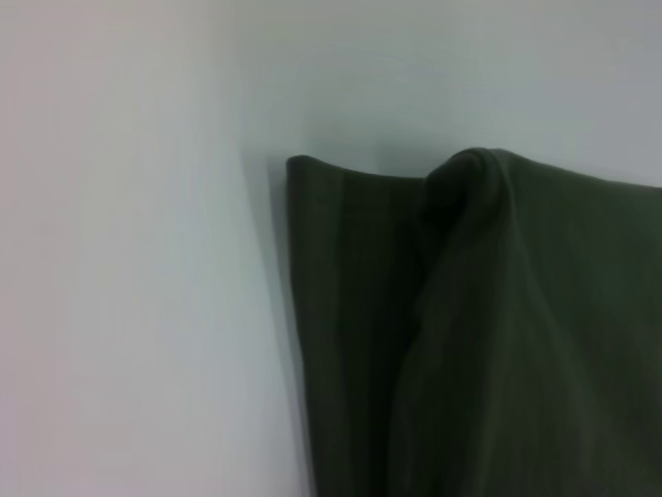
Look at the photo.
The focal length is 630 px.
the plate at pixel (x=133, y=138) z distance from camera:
No plate in view.
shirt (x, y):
(x=497, y=342)
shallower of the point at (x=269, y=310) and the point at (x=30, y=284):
The point at (x=30, y=284).
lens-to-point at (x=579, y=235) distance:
24.0 centimeters.
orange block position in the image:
Not in view.
